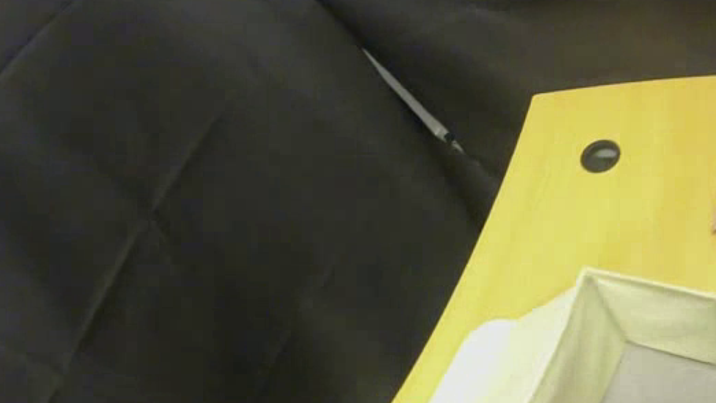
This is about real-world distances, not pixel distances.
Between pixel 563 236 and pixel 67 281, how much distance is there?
715mm

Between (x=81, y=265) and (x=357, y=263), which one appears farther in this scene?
(x=357, y=263)

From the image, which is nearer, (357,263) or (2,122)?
(2,122)

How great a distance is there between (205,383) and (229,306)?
0.170 m

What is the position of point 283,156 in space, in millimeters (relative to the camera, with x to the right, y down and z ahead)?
(-135, -95, 814)

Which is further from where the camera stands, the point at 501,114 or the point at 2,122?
the point at 501,114

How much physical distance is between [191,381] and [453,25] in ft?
2.813

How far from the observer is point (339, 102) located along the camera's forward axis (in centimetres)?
86.3

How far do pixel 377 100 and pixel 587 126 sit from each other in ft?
1.448

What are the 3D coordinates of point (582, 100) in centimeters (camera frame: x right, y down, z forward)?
(36.2, -19.2, 64.6)

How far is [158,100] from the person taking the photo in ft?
2.240

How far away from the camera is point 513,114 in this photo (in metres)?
0.871

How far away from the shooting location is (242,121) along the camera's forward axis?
0.767m

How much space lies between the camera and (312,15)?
0.828 m

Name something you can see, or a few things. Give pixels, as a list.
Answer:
- open storage box [690,395]

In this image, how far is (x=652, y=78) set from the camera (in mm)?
566

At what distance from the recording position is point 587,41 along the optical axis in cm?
59.3

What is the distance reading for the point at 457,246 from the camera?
3.408 feet
